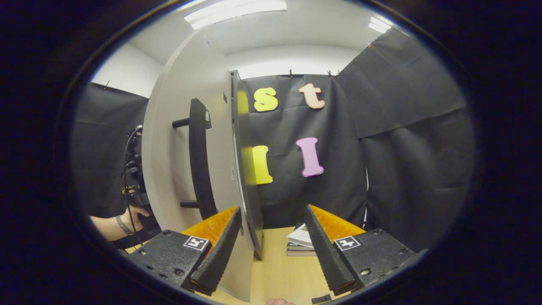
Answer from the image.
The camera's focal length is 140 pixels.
For this image, determine the depth of the point at (x=372, y=188).
(A) 232 mm
(B) 150 mm
(C) 558 mm
(D) 360 mm
Answer: D
what depth is the point at (x=365, y=80) at
(A) 144 mm
(B) 211 mm
(C) 309 mm
(D) 98 mm
Answer: C
What's the length of the vector from the point at (x=372, y=188) to the point at (x=259, y=115)?
(A) 786 mm
(B) 487 mm
Answer: B
How far is the point at (x=336, y=159) from the point at (x=338, y=62)?
(A) 819 mm
(B) 327 mm
(C) 1296 mm
(D) 517 mm
Answer: A
